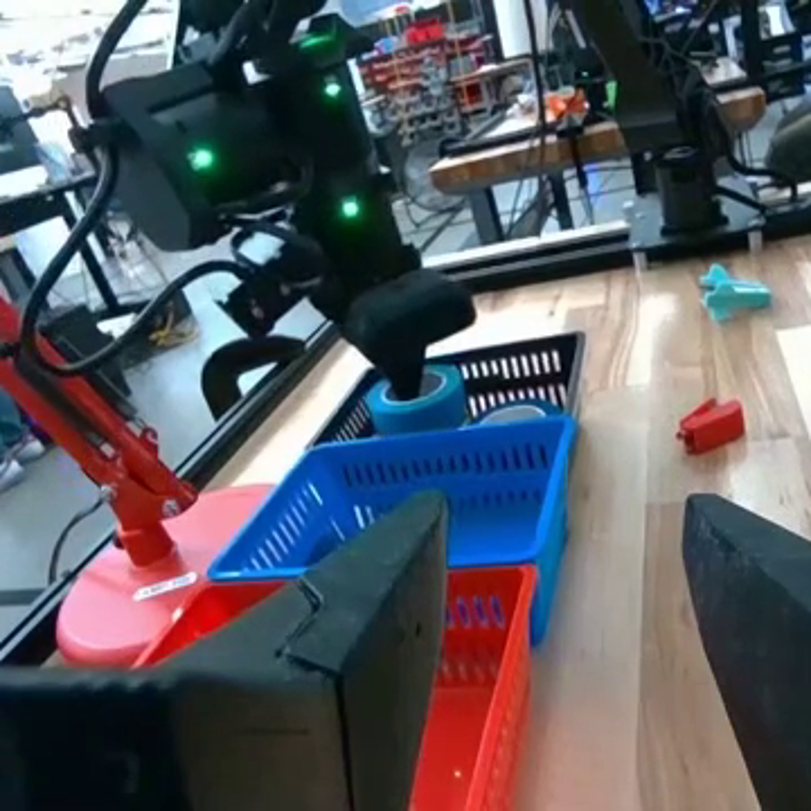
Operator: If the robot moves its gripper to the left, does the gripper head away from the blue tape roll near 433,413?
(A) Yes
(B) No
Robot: B
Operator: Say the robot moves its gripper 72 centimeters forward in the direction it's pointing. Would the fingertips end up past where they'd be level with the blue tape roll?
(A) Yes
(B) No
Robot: A
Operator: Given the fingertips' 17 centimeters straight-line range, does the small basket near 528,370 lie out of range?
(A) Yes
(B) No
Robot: A
